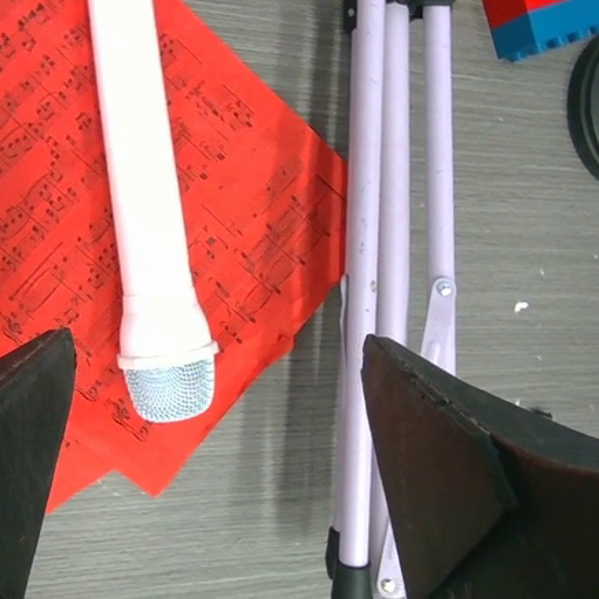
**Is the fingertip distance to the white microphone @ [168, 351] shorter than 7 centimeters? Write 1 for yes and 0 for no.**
0

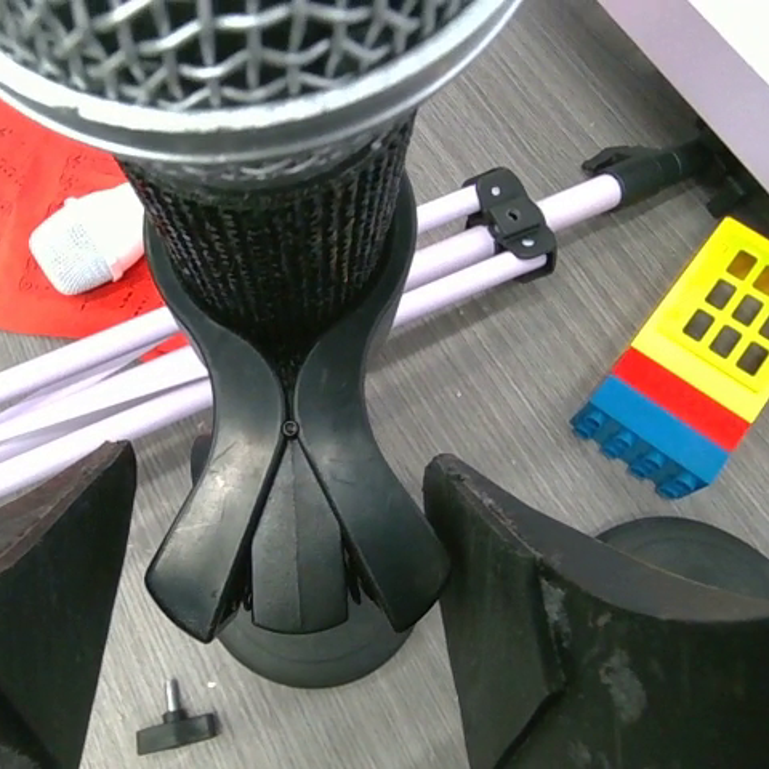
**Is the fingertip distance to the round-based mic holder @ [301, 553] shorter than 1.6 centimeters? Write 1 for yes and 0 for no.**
0

